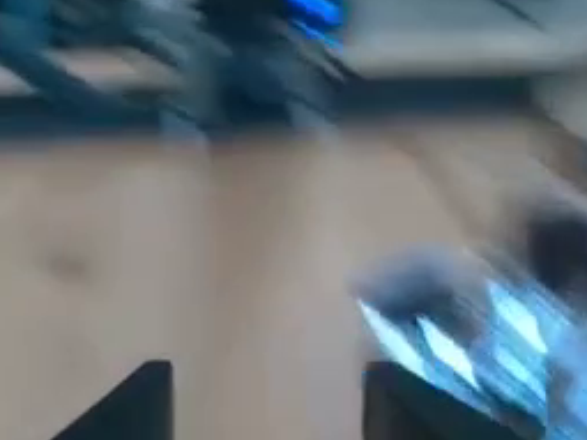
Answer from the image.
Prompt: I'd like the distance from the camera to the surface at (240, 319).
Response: roughly 0.422 m

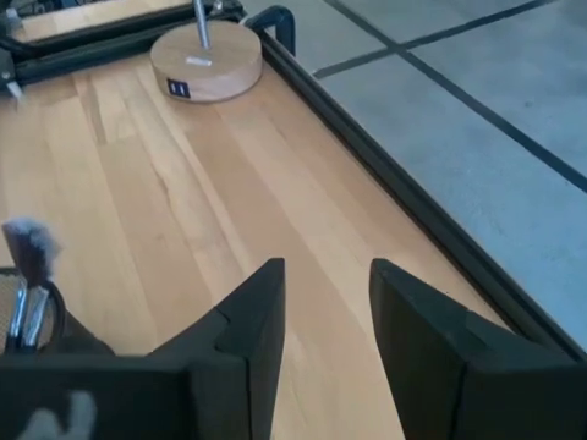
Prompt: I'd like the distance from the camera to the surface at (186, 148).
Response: roughly 0.449 m

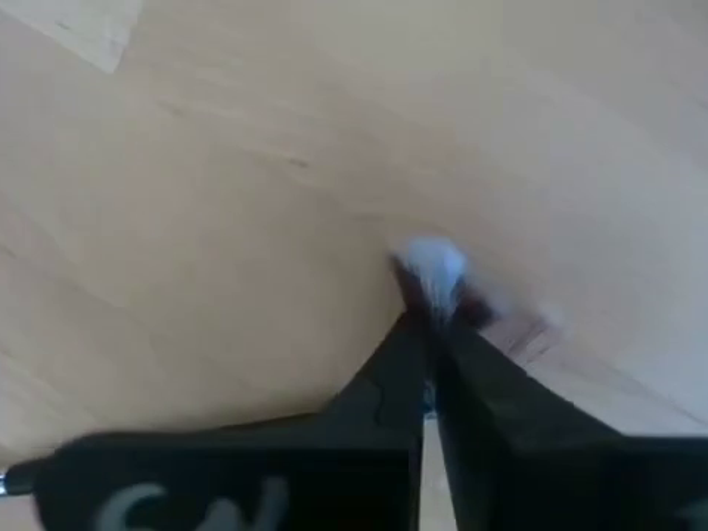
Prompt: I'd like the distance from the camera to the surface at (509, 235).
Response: roughly 0.100 m

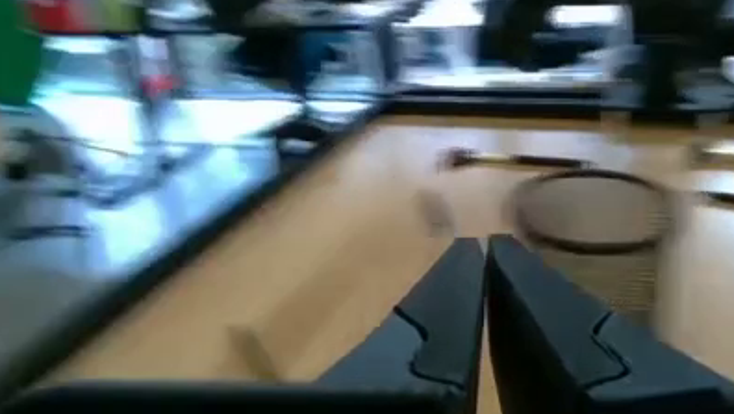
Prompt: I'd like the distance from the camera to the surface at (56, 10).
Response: roughly 2.682 m

